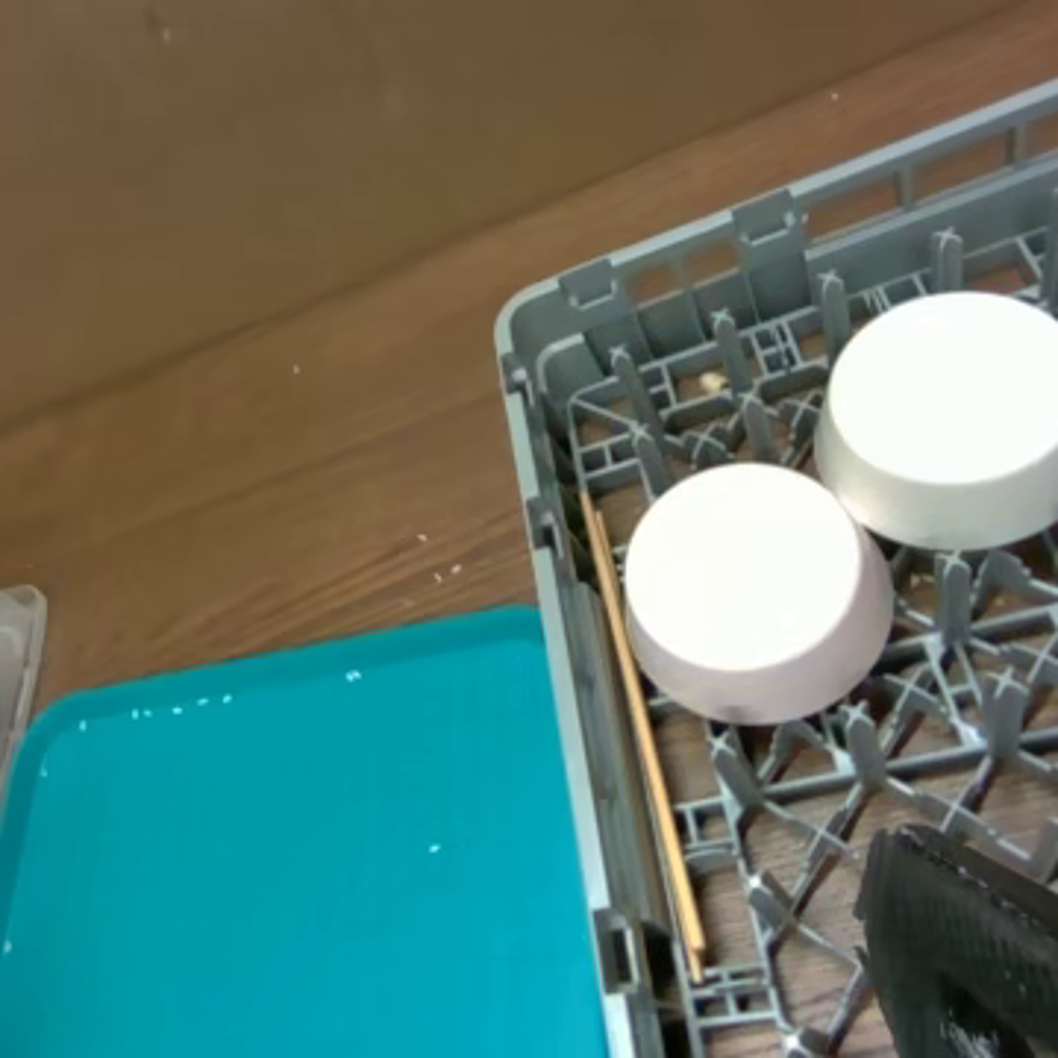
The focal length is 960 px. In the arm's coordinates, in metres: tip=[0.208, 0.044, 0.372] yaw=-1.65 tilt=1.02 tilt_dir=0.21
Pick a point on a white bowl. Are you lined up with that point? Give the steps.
White bowl: at (962, 436)
Spot straight below the gripper: (803, 1029)
Error right in the image: about 0.110 m
Error up in the image: about 0.211 m
Image right, in the arm's axes = (cos(yaw), sin(yaw)) = (cos(-1.65), sin(-1.65)) = (-0.079, -0.997)
Image up, in the arm's axes = (-sin(yaw), cos(yaw)) = (0.997, -0.079)
Move = error right * image right + error up * image up = 0.110 * (-0.079, -0.997) + 0.211 * (0.997, -0.079) = (0.202, -0.126) m
Goal = tip + move = (0.208, 0.044) + (0.202, -0.126) = (0.410, -0.082) m
Distance to move = sqrt(0.202^2 + (-0.126)^2) = 0.238 m
Lined up (within 0.02 m)? 0.238 >= 0.02, so no
